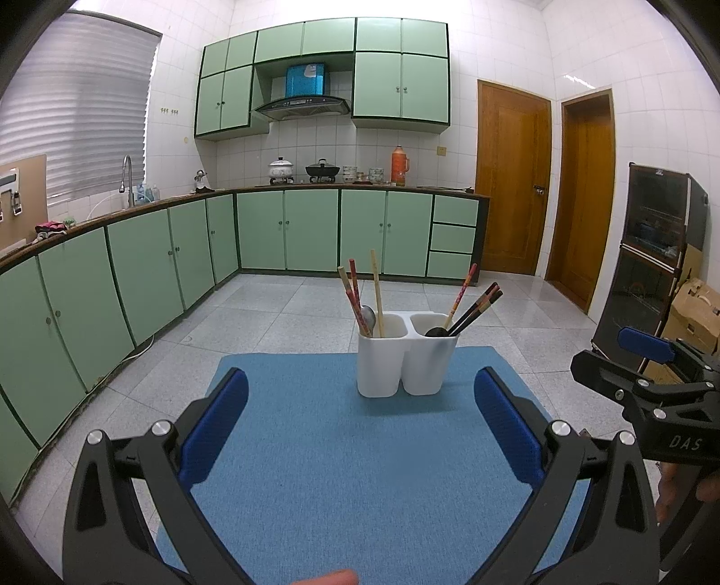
Along the viewing direction, how far away is the blue felt-like mat at (341, 458)?
=> about 0.32 meters
Compute the depth difference, point (296, 95) minus the white plastic two-cup utensil holder at (406, 360).
=> about 1.42 meters
Check whether the distance from the camera to point (325, 265) exceeds 4 meters. True or false?
=> false
am i right that point (198, 245) is further from camera than point (354, 206)
True or false?
=> false
What's the distance from my viewpoint to point (312, 230)?
=> about 2.24 meters
Length of the straight line joining point (296, 95) and the blue felt-like mat at (341, 458)?
=> about 2.47 meters
